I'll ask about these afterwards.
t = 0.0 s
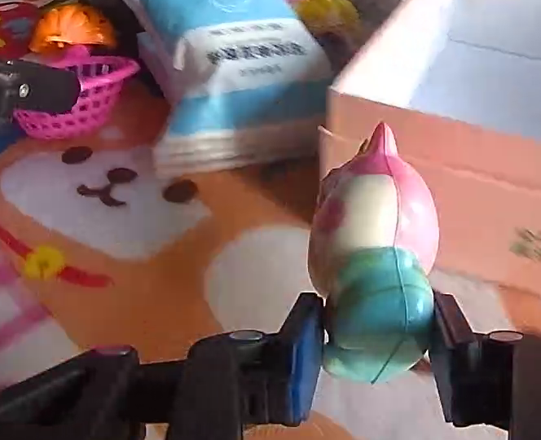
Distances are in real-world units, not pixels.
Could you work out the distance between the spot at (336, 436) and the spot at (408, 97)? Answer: approximately 19.2 cm
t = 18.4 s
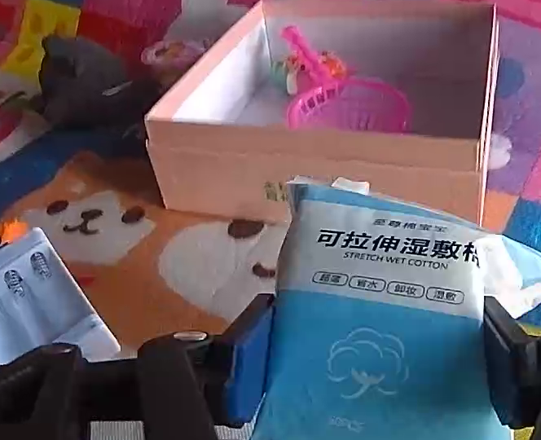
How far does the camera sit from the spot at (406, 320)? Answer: approximately 11.5 cm
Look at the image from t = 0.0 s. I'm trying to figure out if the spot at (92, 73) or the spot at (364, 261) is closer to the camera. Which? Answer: the spot at (364, 261)
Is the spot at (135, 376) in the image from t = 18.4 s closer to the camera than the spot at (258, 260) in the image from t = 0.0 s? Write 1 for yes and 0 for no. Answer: 1
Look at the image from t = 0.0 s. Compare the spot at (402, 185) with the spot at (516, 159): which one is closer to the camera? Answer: the spot at (402, 185)
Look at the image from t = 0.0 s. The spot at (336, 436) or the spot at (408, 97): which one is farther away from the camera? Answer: the spot at (408, 97)
